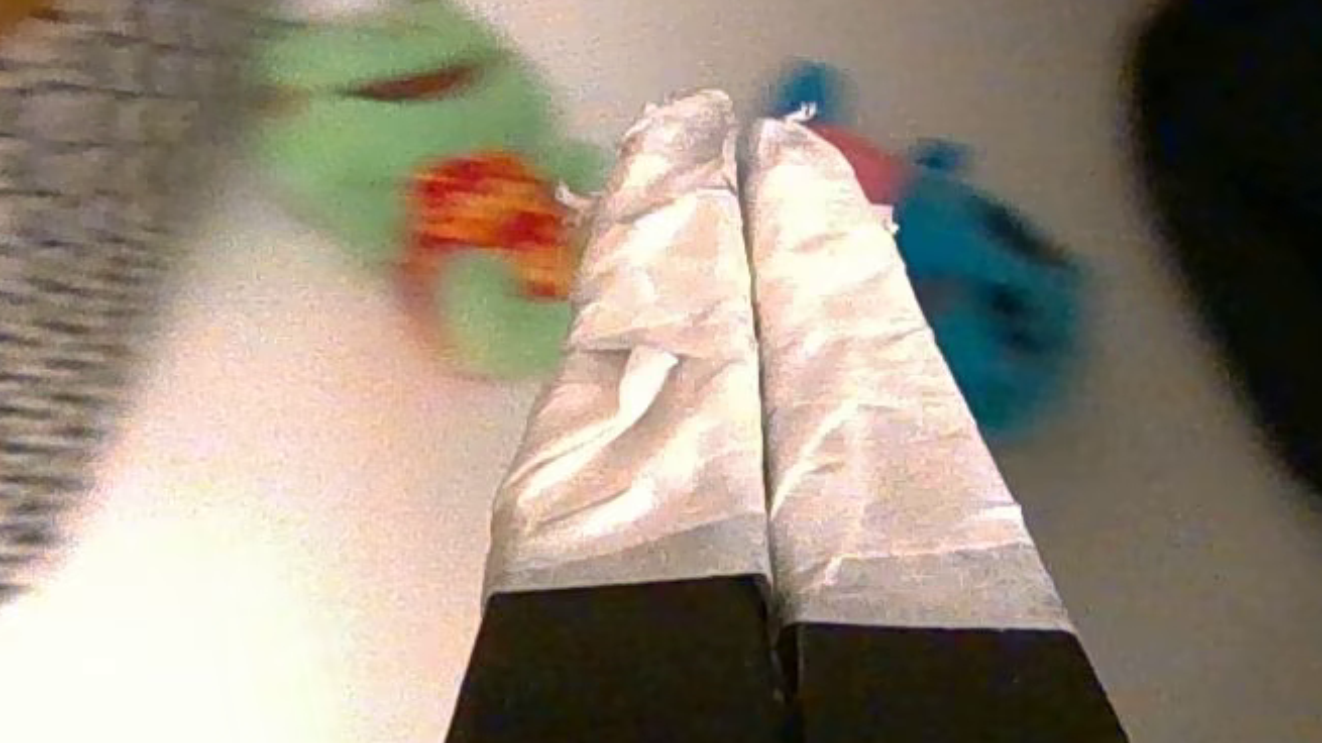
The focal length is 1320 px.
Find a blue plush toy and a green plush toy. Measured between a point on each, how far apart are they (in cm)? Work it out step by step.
Blue plush toy: at (998, 285), depth ≈ 50.6 cm
Green plush toy: at (414, 148), depth ≈ 53.0 cm
Gap in the image plane ≈ 23.4 cm
Depth gap = 53.0 − 50.6 = 2.4 cm
Distance = √(gap in the image plane² + depth gap²) = √(23.4² + 2.4²) = 23.5 cm
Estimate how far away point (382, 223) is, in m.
0.545
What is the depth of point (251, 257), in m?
0.540
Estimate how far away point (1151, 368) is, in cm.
60.9
